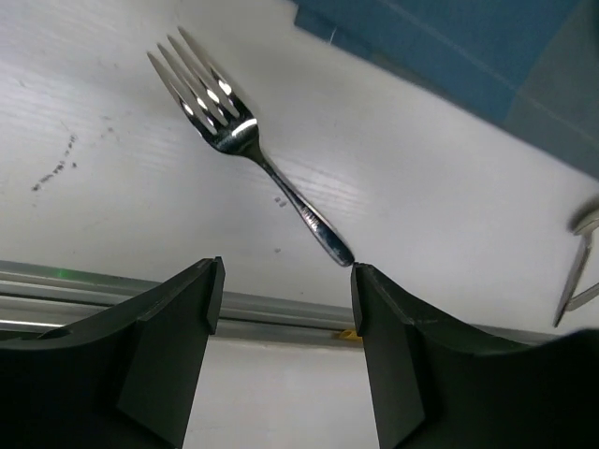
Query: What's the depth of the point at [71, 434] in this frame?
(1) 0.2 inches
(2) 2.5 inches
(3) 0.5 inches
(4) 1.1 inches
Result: 2
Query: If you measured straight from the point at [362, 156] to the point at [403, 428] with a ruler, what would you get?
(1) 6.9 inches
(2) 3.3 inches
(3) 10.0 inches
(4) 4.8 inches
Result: 1
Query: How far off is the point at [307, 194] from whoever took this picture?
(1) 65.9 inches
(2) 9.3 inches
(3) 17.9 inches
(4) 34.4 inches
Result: 2
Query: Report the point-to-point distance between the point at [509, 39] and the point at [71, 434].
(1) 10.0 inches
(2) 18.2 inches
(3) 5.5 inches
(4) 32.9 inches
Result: 1
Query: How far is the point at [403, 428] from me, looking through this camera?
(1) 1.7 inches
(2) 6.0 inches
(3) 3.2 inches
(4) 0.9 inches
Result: 3
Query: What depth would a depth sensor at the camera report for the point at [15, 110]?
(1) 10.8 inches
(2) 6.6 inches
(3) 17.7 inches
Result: 2
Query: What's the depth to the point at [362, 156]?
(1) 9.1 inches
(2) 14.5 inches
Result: 1
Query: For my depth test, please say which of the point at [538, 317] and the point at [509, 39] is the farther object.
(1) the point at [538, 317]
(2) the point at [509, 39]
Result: 1
